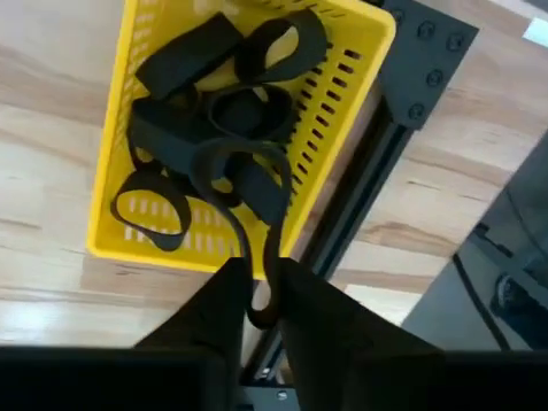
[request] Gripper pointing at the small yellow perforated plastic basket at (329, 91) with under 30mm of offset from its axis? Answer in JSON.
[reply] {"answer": false}
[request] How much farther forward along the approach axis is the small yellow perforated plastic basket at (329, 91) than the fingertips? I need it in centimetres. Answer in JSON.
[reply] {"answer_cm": 10.9}
